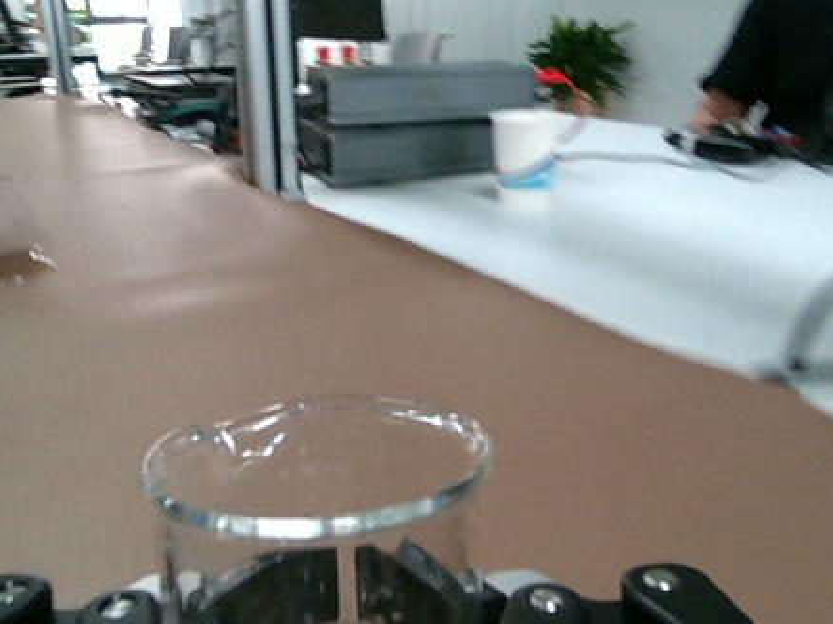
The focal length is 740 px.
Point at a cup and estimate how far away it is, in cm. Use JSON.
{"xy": [322, 590], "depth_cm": 10.2}
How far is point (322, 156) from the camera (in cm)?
81.0
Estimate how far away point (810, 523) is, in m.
0.259
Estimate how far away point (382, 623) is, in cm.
10.5
